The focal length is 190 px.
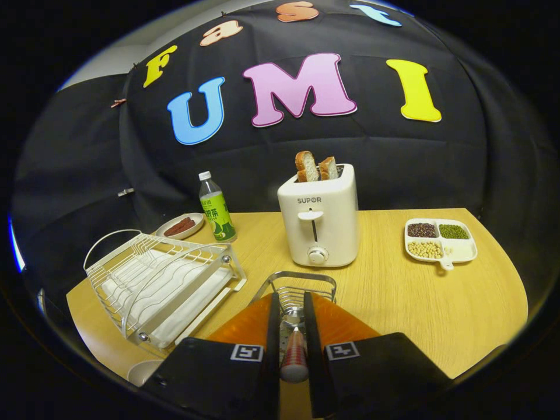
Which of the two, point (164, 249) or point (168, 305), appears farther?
point (164, 249)

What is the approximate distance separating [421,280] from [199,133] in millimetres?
842

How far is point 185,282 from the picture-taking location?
13.06 inches

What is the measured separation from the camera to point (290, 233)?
308 mm

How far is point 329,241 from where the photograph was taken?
280 millimetres

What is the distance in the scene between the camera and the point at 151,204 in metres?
0.930

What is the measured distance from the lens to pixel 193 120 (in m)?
0.635

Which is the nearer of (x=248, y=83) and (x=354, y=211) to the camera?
(x=354, y=211)

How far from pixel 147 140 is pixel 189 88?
1.315ft

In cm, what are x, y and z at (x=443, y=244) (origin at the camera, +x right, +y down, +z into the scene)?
(30.1, 6.9, 25.1)

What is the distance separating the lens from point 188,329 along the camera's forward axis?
0.205 meters

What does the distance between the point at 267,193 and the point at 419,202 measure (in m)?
0.535

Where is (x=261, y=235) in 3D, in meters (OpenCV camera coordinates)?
(-0.049, 0.075, 0.488)

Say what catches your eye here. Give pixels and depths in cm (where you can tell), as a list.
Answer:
- green-labelled bottle [217,210]: 44.0 cm
- white plate [143,371]
- spoon [294,356]
- white toaster [319,221]: 26.9 cm
- wire basket [296,279]
- white dish rack [164,286]: 32.5 cm

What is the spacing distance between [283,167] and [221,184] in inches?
10.68

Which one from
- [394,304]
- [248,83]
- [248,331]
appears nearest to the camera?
[248,331]

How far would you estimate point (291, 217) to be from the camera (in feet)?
0.945

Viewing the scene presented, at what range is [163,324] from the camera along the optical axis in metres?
0.215
